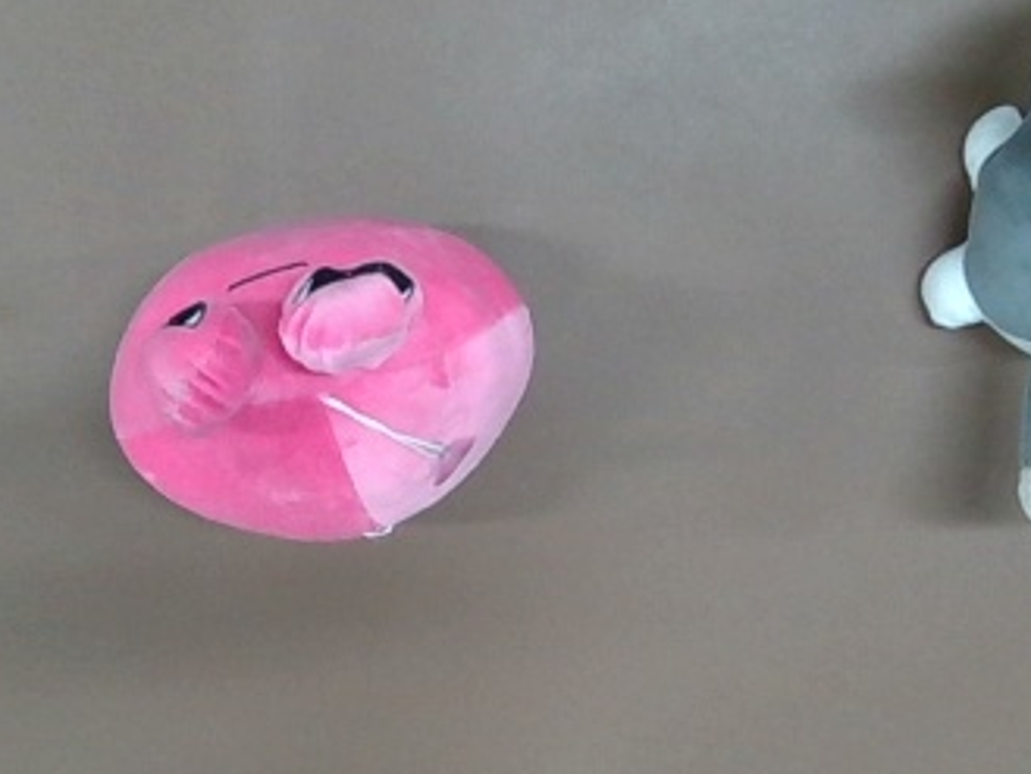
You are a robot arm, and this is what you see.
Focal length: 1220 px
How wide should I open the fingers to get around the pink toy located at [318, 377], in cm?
17.9 centimeters
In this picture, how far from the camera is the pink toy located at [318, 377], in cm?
47.6 centimeters
